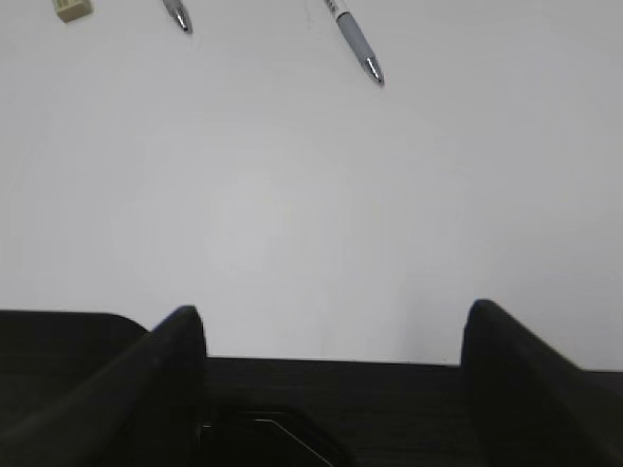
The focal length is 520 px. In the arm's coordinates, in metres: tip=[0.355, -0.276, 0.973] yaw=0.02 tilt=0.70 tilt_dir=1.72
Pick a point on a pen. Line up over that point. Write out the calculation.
Pen: at (351, 31)
Going straight down, the gripper lands at: (364, 363)
Error right in the picture ≈ -0.004 m
Error up in the picture ≈ 0.216 m
Picture right, in the arm's axes = (cos(yaw), sin(yaw)) = (cos(0.02), sin(0.02)) = (1.000, 0.020)
Picture up, in the arm's axes = (-sin(yaw), cos(yaw)) = (-0.020, 1.000)
Move = error right * picture right + error up * picture up = -0.004 * (1.000, 0.020) + 0.216 * (-0.020, 1.000) = (-0.008, 0.216) m
Target = tip + move = (0.355, -0.276) + (-0.008, 0.216) = (0.347, -0.060) m
Distance to move = sqrt((-0.008)^2 + 0.216^2) = 0.216 m
Lined up before the move (within 0.02 m)? 0.216 >= 0.02, so no
